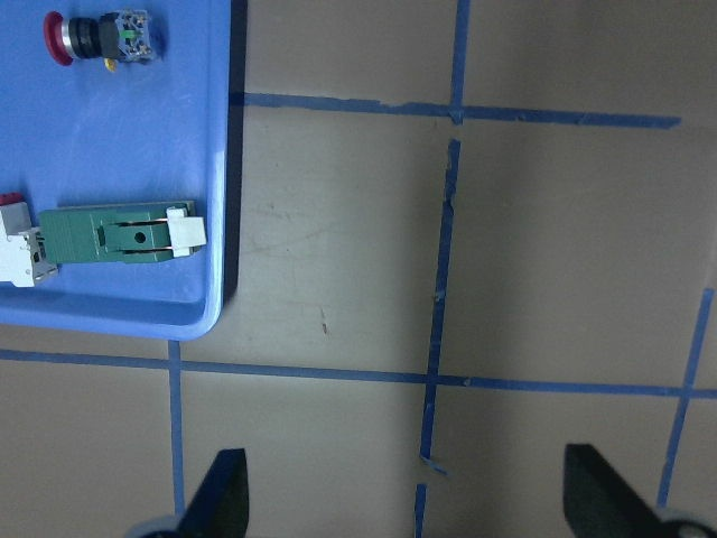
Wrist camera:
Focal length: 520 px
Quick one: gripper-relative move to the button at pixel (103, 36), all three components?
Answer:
20.6 centimetres left, 20.5 centimetres up and 24.9 centimetres forward.
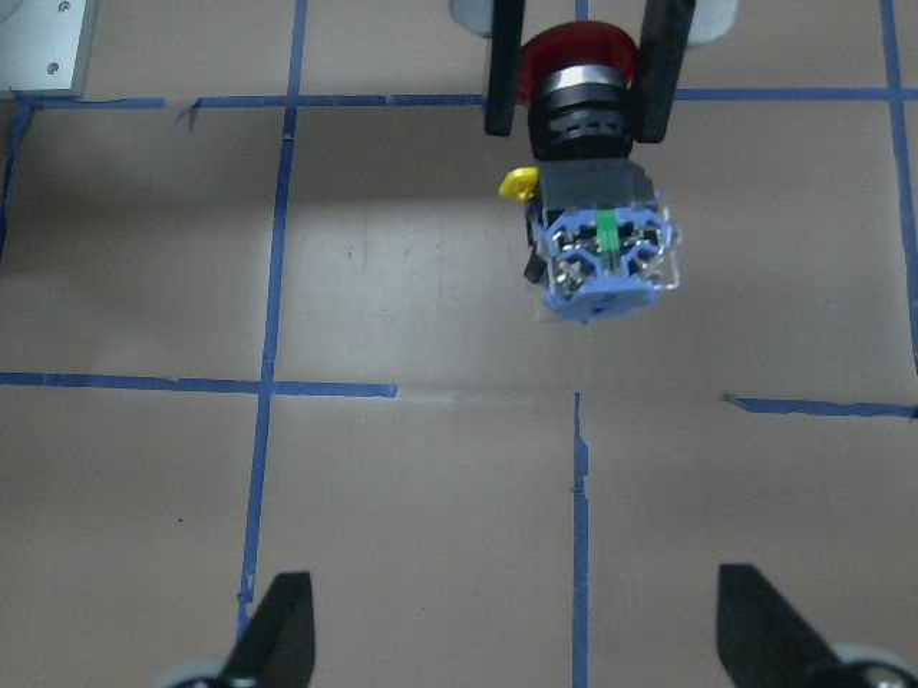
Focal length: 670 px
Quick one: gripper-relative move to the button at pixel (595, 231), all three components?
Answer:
4.1 centimetres right, 9.0 centimetres up and 11.7 centimetres forward.
